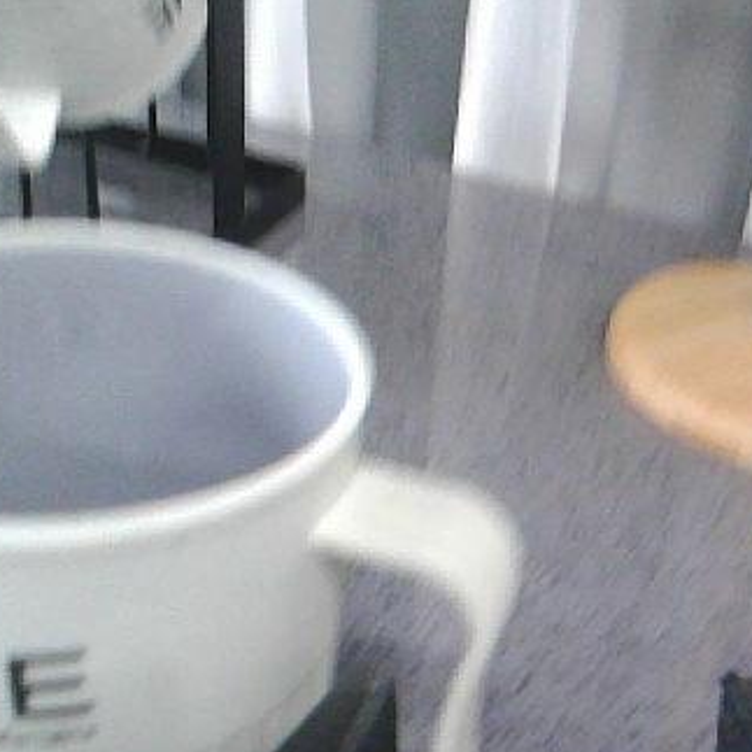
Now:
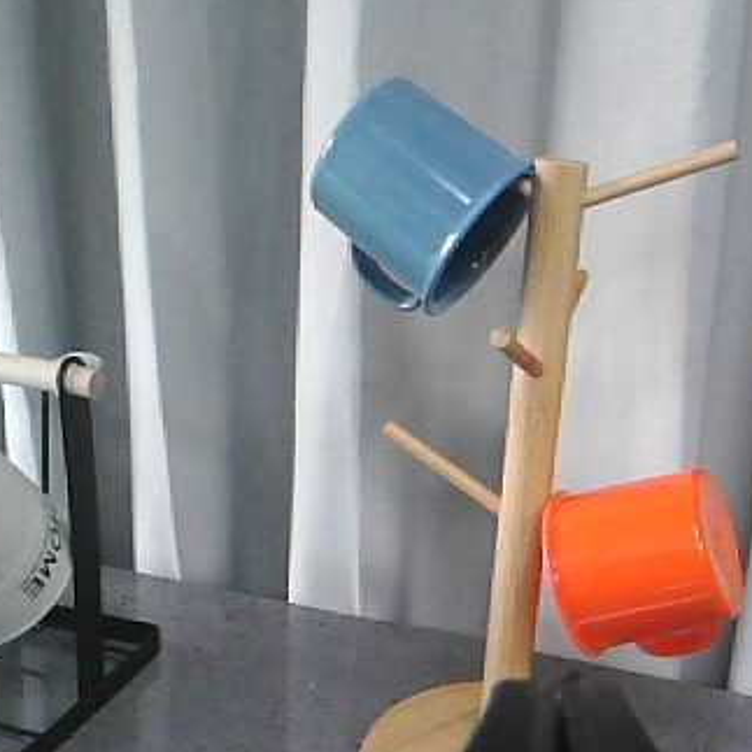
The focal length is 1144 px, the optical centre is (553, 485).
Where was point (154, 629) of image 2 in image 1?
[296, 174]
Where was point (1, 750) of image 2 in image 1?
hidden
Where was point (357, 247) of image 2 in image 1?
out of view
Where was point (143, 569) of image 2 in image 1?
[263, 110]
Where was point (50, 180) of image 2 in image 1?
out of view
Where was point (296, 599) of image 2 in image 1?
[467, 160]
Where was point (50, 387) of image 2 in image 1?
out of view
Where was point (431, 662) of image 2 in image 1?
[664, 246]
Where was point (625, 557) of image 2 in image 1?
out of view
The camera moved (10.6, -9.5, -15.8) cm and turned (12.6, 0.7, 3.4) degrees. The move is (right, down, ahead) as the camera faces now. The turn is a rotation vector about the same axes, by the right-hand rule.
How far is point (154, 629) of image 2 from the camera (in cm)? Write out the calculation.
Same point in image 1: (296, 174)
Lens distortion: small
Corrected for the turn = (296, 174) rotated by (-12.6, -0.7, -3.4) degrees = (280, 448)
Disparity in y = 448 - 629 = -181 px
Pixels from centre = 448 - 485 = -37 px
Depth = (focal length · move down - pixels from centre · move ahead) / disparity = (1144 · (-9.5) - (-37) · (-15.8)) / (-181) = (-10868 - 584.6) / (-181) = -11452.6 / (-181) = 63.3 cm
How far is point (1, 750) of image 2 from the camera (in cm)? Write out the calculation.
Same point in image 1: hidden, so can't triangulate
Estimated depth ≈ 53.1 cm
